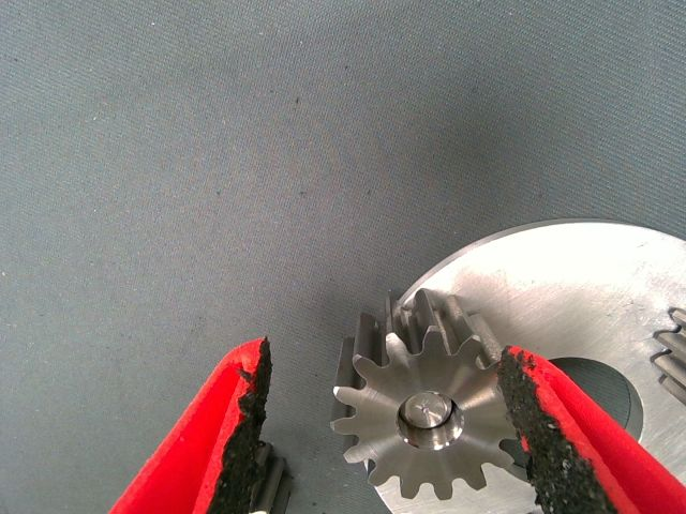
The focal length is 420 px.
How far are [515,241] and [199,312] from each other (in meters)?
0.10

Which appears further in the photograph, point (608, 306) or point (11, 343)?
point (11, 343)

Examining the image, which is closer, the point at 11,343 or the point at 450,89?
the point at 450,89

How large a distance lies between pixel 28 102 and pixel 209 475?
11.8 centimetres

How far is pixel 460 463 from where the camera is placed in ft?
0.34

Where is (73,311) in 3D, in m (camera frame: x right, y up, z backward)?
(-0.091, -0.016, -0.136)

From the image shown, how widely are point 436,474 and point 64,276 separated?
126mm

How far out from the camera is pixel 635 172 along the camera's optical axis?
11.0 cm

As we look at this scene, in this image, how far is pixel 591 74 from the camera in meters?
0.10

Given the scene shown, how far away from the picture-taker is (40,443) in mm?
156

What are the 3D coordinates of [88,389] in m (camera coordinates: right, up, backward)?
(-0.092, -0.045, -0.146)

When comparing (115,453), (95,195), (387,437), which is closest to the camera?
(387,437)

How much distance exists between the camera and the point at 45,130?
119mm

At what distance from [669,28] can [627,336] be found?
8.1 centimetres

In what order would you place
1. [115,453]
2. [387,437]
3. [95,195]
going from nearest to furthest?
[387,437] → [95,195] → [115,453]

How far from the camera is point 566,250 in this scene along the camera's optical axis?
114 mm

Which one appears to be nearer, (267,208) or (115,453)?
(267,208)

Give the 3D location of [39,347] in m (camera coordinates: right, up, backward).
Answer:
(-0.107, -0.029, -0.142)

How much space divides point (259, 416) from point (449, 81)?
0.09m

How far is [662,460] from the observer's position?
0.13 metres

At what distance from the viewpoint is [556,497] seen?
7.0cm

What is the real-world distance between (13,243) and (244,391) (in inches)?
4.26

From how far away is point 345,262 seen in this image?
12.3cm
